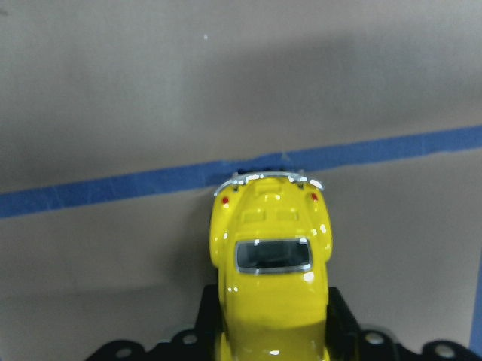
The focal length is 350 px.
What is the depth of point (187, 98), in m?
0.14
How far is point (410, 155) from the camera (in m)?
0.15
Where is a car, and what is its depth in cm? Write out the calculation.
Position in the image: (269, 231)
Edges: (215, 266), (325, 266)
Size in pixels = 325 - 215 = 110 px
Physical size ≈ 4.3 cm
Depth = focal length × physical size / size in pixels = 350 × 4.3 / 110 = 13.7 cm
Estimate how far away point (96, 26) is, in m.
0.12
